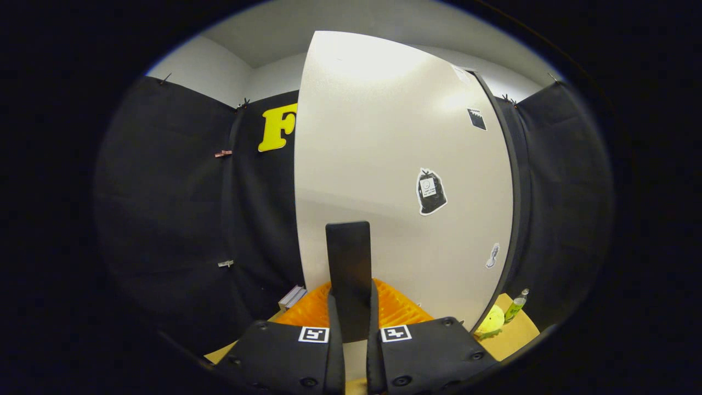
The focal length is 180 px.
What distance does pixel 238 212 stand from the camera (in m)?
0.744

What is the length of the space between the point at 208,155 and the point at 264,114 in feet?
1.214

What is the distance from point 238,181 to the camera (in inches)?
29.25

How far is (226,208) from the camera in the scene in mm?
726

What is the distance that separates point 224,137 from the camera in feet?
2.302

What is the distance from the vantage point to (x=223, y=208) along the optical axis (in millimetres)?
719

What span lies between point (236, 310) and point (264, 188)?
79.0 centimetres

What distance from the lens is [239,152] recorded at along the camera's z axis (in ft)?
2.419

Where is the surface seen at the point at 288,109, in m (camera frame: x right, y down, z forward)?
(-0.331, -0.536, 0.728)

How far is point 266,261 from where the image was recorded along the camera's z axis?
0.752m

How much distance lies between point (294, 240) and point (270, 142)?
1.757ft

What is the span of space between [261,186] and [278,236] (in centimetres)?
27.3

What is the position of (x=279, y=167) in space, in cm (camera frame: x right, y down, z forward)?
(-33.8, -19.1, 74.4)

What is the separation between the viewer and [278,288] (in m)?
0.759
